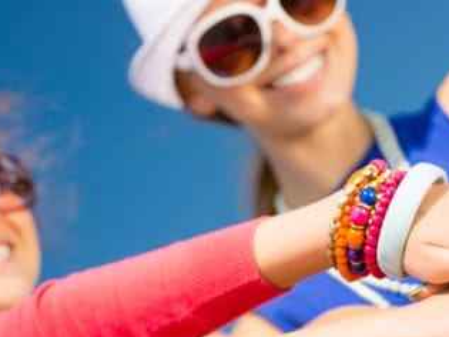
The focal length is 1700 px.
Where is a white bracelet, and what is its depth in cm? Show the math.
Location: (405, 214)
Edges: (382, 270), (426, 163)
Span in the image = sqrt((426 - 382)^2 + (270 - 163)^2) = 116 px
Actual span: about 6.6 cm
Distance = focal length * actual span / span in the image = 1700 * 6.6 / 116 = 96.7 cm
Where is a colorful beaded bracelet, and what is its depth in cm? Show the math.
Location: (361, 220)
Edges: (345, 279), (379, 159)
Span in the image = sqrt((379 - 345)^2 + (279 - 159)^2) = 125 px
Actual span: about 7.3 cm
Distance = focal length * actual span / span in the image = 1700 * 7.3 / 125 = 99.3 cm
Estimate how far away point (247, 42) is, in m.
1.27
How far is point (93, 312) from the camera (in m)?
1.05
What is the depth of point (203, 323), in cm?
105.0
